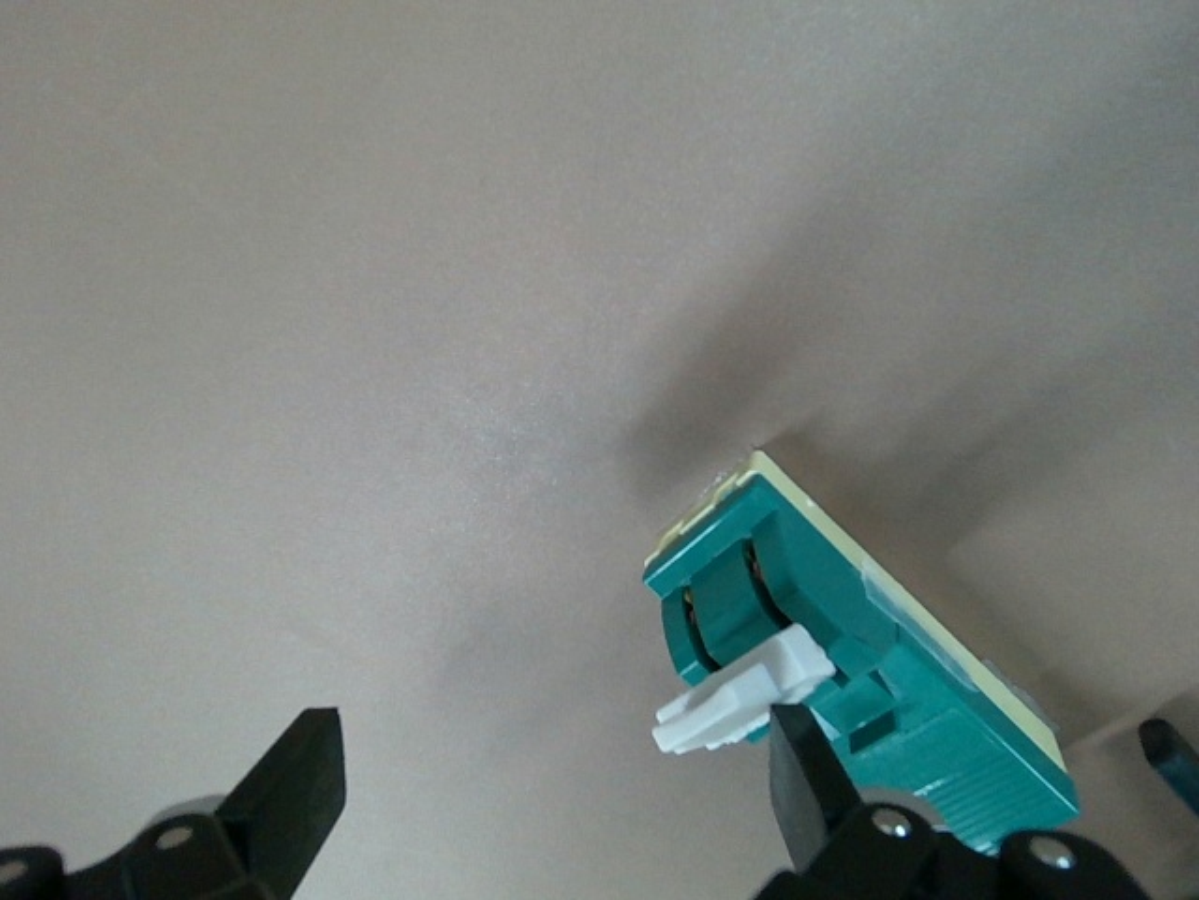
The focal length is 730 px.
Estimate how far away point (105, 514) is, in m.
0.281
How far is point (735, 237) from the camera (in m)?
0.182
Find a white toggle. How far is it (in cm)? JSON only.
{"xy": [739, 698], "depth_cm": 16.1}
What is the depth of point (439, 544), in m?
0.241
